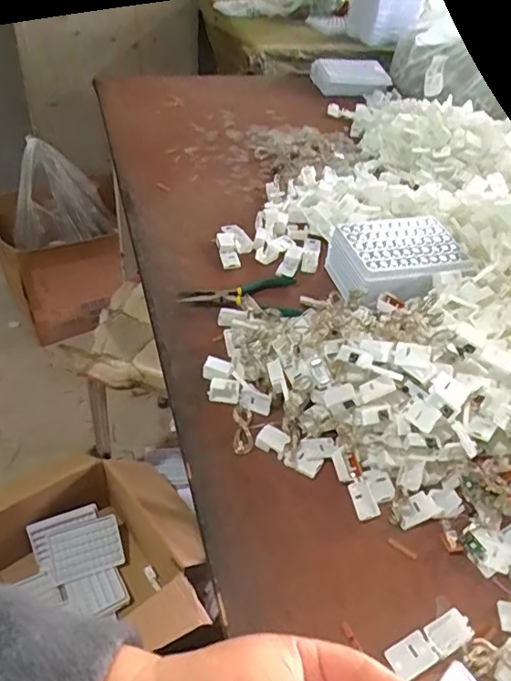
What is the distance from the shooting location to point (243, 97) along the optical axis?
45.21 inches

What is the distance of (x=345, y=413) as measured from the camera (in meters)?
0.429

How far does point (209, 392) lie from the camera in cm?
46.6

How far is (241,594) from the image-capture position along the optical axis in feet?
1.157

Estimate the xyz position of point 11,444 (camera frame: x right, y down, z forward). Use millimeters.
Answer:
(-580, 246, 1265)

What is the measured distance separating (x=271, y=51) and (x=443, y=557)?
3.613ft

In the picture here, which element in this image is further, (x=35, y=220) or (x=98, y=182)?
(x=98, y=182)

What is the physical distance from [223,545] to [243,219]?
1.650 ft

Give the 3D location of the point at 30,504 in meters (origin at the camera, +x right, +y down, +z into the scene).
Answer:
(-0.426, 0.310, 1.008)

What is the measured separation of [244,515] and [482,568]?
0.173 metres

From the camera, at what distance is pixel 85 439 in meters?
1.327

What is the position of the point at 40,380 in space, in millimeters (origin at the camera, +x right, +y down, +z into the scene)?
(-571, 105, 1414)

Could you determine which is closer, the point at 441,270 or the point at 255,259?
the point at 441,270

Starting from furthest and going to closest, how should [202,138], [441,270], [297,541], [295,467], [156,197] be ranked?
[202,138] > [156,197] > [441,270] > [295,467] > [297,541]

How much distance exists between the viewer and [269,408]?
1.519 ft

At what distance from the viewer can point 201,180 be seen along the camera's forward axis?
0.765 metres

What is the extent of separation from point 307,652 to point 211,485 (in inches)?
5.95

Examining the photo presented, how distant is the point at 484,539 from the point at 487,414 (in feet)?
0.316

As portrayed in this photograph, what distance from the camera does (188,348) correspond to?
0.504 meters

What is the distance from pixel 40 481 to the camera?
1071 mm

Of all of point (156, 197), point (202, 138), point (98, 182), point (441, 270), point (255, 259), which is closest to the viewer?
point (441, 270)

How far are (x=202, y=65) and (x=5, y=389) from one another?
3.727 feet
